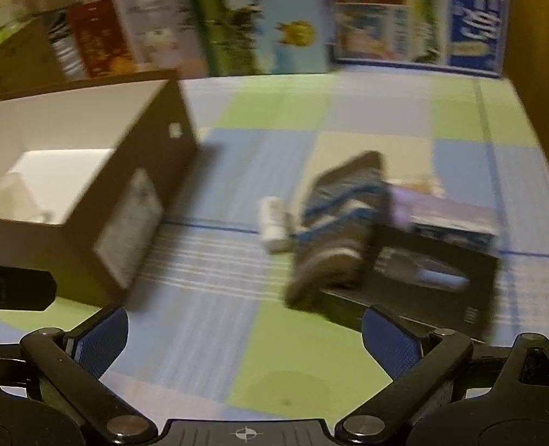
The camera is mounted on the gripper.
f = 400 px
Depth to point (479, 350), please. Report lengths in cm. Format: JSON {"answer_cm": 8.5}
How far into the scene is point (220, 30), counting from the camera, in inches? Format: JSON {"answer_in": 22.7}
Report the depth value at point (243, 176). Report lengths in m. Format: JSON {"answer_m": 0.461}
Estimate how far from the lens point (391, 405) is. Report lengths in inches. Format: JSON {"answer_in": 2.5}
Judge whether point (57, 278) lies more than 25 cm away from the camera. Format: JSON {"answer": true}
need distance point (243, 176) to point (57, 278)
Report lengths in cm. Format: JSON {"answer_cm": 23.5}
